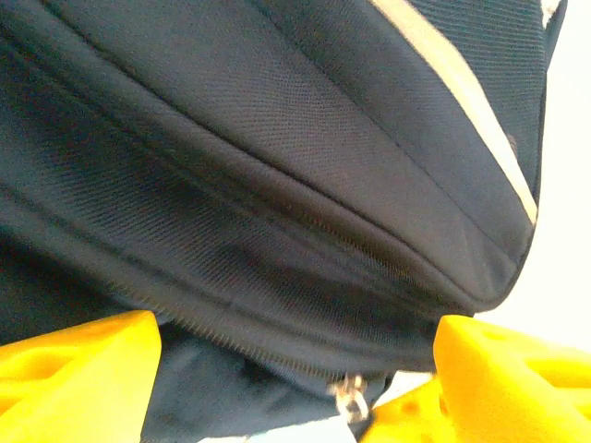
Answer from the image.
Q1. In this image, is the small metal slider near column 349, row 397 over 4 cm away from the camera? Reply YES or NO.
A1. YES.

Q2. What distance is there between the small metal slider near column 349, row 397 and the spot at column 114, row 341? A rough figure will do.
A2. 7 cm.

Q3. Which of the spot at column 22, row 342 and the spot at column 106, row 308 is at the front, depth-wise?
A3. The spot at column 22, row 342.

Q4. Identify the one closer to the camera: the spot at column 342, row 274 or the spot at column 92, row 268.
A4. The spot at column 92, row 268.

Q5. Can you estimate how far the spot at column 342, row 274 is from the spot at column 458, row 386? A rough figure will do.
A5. 4 cm.

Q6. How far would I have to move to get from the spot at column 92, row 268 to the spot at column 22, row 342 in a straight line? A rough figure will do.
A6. 2 cm.

